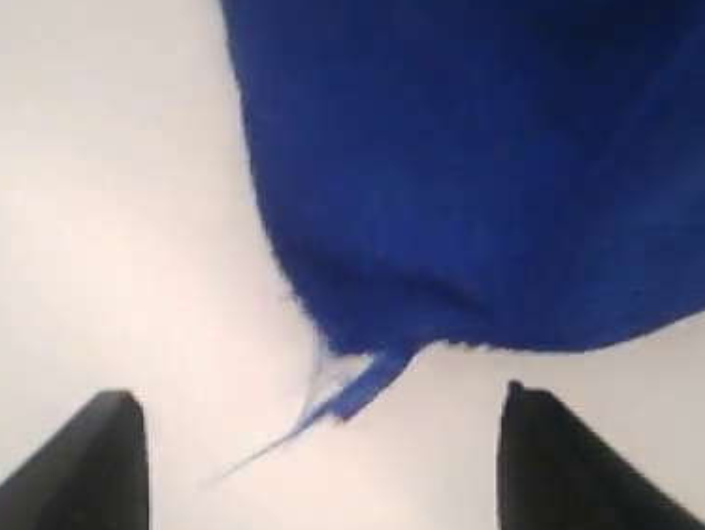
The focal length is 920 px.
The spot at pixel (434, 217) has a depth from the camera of 20 cm.
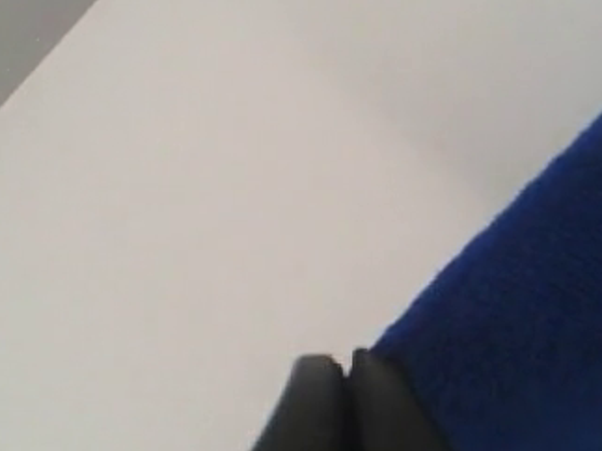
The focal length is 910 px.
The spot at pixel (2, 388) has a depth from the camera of 38 cm.
